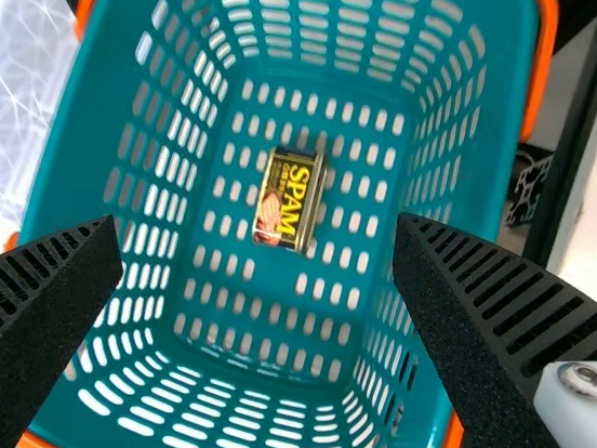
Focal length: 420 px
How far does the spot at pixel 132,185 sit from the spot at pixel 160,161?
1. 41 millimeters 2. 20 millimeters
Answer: 1
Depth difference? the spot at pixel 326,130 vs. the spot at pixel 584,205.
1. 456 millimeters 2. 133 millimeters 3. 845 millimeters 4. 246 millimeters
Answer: 4
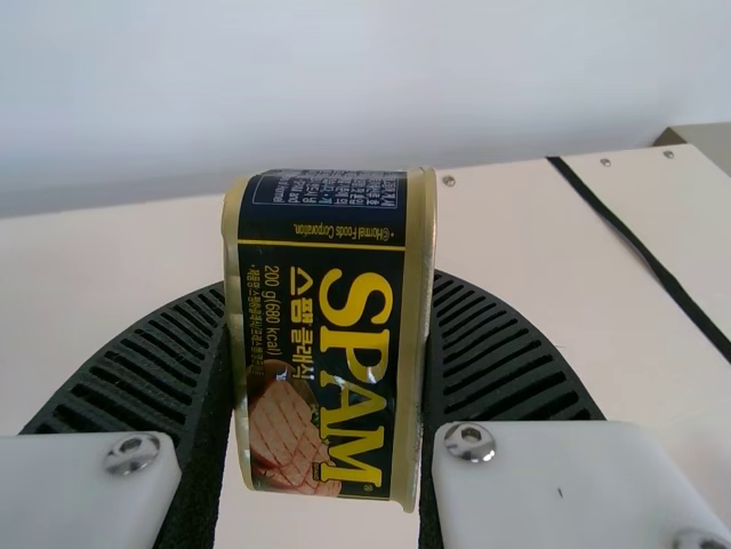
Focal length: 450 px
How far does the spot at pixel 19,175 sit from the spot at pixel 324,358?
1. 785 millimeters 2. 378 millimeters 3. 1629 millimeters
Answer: 2
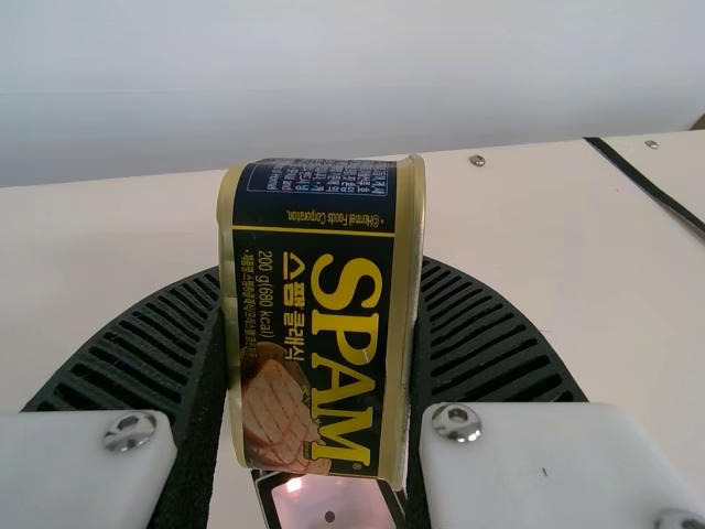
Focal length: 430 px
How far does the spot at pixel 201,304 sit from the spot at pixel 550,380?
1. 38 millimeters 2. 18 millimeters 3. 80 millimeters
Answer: 3
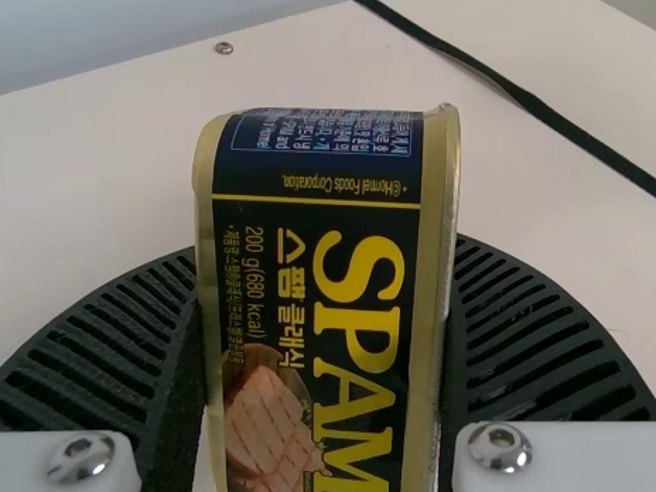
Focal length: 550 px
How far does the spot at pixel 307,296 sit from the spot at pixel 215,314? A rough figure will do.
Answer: 18 millimeters
